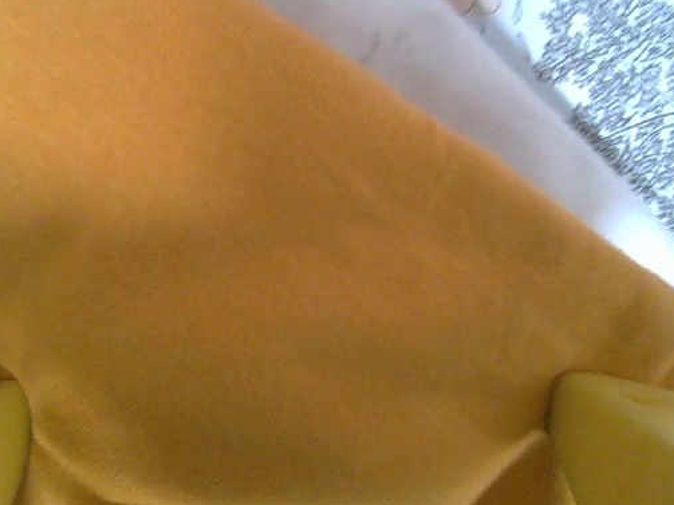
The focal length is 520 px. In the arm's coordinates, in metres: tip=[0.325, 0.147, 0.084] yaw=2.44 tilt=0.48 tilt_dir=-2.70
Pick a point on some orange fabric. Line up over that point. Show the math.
Orange fabric: pixel (274, 306)
Spot straight below the gripper: (288, 397)
Error right in the image ≈ -0.002 m
Error up in the image ≈ 0.017 m
Image right, in the arm's axes = (cos(yaw), sin(yaw)) = (cos(2.44), sin(2.44)) = (-0.764, 0.645)
Image up, in the arm's axes = (-sin(yaw), cos(yaw)) = (-0.645, -0.764)
Move = error right × image right + error up × image up = -0.002 × (-0.764, 0.645) + 0.017 × (-0.645, -0.764) = (-0.009, -0.014) m
Target = tip + move = (0.325, 0.147) + (-0.009, -0.014) = (0.316, 0.133) m
Distance to move = √((-0.009)² + (-0.014)²) = 0.017 m
Lined up to begin with (within 0.02 m)? 0.017 < 0.02, so yes
